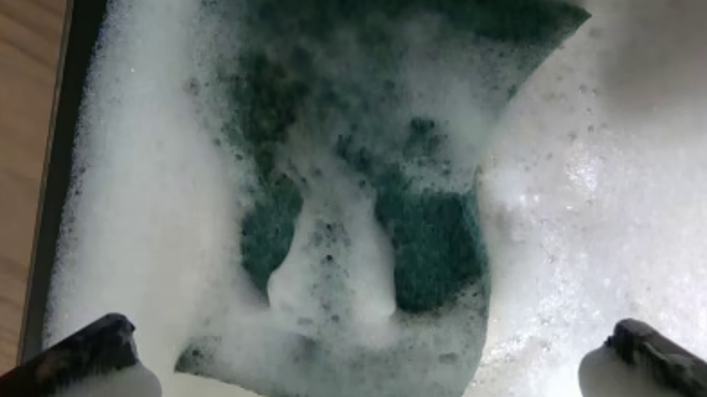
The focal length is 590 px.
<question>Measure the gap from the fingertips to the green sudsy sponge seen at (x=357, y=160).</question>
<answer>The fingertips are 4.1 cm from the green sudsy sponge seen at (x=357, y=160).</answer>
